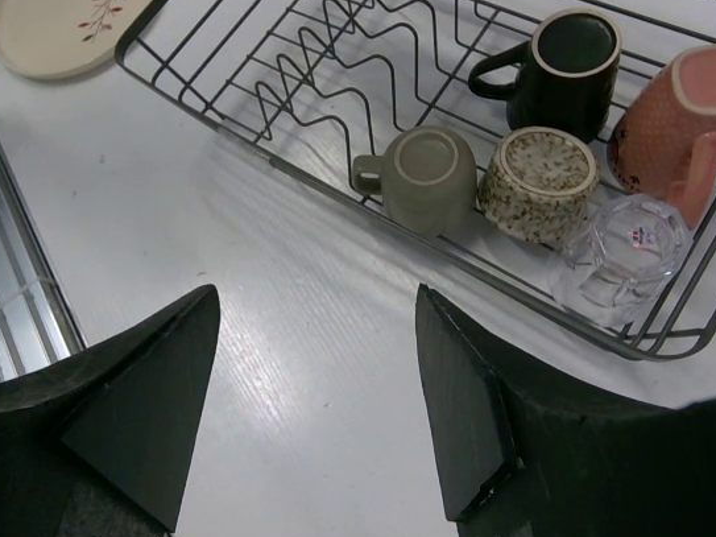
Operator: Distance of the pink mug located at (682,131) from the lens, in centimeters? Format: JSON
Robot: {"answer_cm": 28.2}
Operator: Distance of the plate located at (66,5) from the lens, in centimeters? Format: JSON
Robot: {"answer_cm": 57.4}
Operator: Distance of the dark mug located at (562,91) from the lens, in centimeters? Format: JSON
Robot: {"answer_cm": 31.4}
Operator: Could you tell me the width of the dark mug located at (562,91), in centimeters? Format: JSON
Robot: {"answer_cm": 8.0}
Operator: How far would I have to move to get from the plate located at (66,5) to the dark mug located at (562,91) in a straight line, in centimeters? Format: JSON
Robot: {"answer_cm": 53.5}
